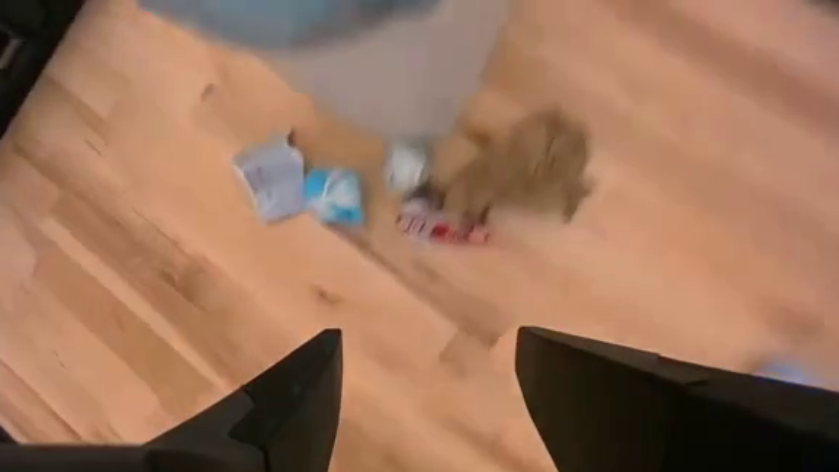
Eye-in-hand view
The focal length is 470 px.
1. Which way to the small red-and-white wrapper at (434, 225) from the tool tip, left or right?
right
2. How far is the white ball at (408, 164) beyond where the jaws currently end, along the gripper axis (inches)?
10.7 inches
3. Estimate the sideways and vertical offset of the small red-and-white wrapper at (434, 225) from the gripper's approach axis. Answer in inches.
right 1.2 inches; down 2.0 inches
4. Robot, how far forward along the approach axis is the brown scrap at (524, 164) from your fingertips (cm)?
27.3 centimeters
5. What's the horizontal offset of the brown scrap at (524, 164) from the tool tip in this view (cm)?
right 9.7 centimeters
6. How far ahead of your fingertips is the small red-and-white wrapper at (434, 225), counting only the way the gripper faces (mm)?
276 millimeters
